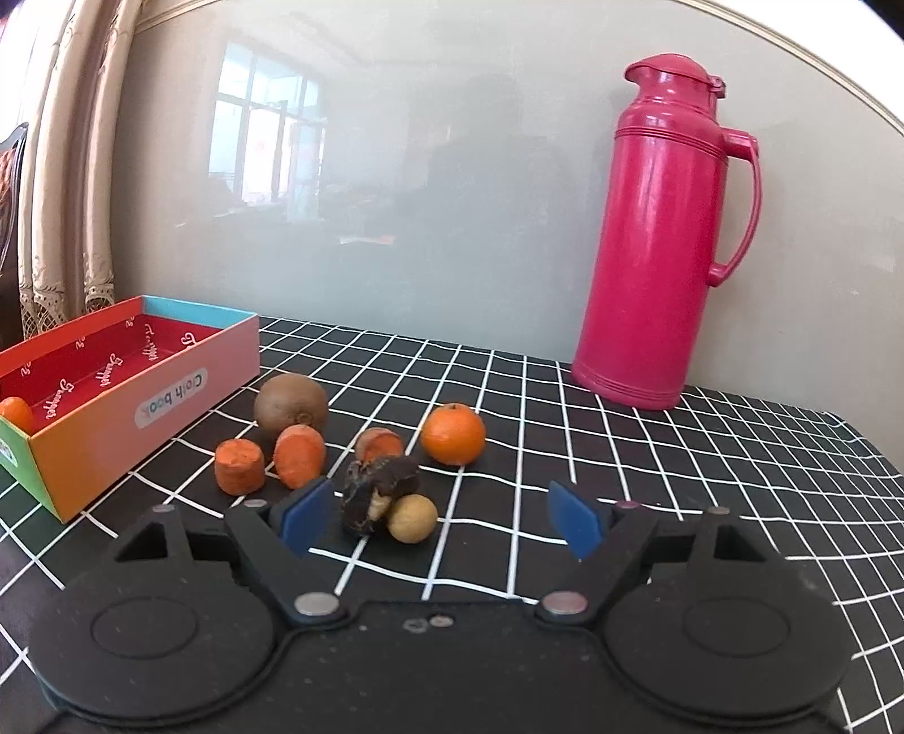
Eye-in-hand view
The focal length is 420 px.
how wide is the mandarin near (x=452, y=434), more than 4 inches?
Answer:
No.
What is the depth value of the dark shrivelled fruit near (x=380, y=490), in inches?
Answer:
7.5 inches.
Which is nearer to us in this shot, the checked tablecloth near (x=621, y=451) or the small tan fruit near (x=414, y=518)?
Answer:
The small tan fruit.
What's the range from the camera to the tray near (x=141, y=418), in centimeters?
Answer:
21.5 centimeters.
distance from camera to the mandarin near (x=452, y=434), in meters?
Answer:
0.261 meters.
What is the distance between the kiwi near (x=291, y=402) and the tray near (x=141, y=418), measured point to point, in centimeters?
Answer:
10.3 centimeters.
